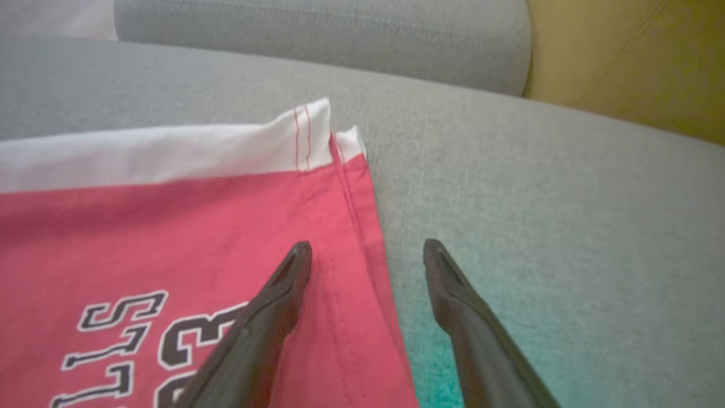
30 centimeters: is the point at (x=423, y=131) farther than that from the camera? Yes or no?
No
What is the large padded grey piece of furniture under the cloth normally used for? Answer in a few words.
Sitting or lounging on
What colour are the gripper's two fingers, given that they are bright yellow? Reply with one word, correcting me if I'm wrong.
Black
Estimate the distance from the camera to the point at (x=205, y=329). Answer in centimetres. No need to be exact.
9 centimeters
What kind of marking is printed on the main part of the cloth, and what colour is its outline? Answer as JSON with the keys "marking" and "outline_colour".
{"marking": "lettering", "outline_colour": "black"}
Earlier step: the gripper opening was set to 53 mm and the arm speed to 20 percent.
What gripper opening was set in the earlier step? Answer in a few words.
53 mm
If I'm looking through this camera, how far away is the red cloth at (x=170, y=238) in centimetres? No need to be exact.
11 centimeters
